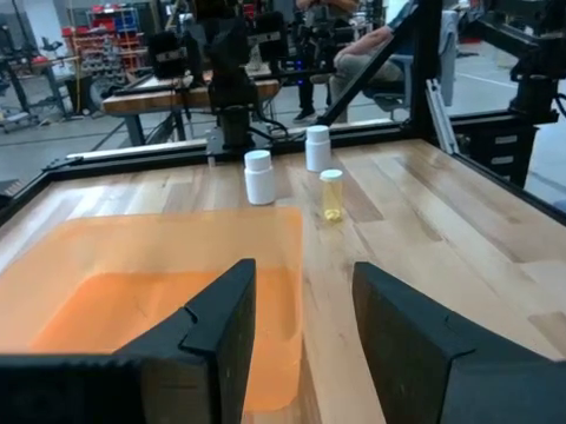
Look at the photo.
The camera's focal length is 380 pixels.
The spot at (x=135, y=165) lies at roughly 29 inches from the camera.
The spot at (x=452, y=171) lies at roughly 24 inches from the camera.
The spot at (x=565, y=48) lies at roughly 27 inches from the camera.
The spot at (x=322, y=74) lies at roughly 77 inches from the camera.
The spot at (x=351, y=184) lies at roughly 24 inches from the camera.
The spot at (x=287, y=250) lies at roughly 16 inches from the camera.
